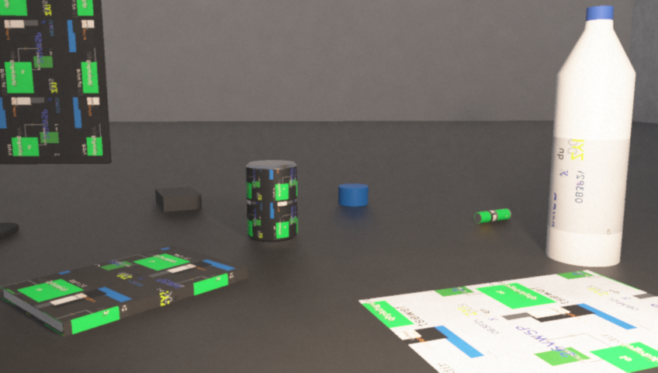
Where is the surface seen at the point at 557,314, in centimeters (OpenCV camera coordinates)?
(21.9, 12.3, 54.7)

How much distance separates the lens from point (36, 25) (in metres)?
0.763

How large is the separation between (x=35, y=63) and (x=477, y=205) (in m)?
0.769

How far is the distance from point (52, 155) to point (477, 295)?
596 millimetres

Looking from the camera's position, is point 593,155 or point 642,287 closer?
point 642,287

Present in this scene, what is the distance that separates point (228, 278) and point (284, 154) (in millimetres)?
1354

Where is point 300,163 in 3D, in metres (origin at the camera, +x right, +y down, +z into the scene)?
(-0.085, -0.069, 1.711)

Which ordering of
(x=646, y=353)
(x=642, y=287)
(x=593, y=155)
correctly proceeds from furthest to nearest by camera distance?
(x=593, y=155), (x=642, y=287), (x=646, y=353)

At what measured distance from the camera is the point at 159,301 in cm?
56.9

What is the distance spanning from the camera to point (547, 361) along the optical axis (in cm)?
45.1

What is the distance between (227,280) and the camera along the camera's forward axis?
2.077 feet

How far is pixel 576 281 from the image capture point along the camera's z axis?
641 mm

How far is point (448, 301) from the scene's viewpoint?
58.0 cm

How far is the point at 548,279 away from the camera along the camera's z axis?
649 mm

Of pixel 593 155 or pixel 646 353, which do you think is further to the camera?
pixel 593 155

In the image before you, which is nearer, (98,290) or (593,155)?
(98,290)

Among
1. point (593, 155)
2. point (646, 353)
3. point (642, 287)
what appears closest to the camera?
point (646, 353)

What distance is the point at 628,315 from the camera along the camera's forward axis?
543mm

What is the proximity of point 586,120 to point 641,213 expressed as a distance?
42.8cm

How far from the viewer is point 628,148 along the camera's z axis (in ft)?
2.254

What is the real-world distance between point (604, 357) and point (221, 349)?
1.021 ft

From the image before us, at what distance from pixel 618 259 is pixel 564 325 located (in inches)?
9.39

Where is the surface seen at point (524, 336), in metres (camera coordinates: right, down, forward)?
(0.171, 0.131, 0.498)
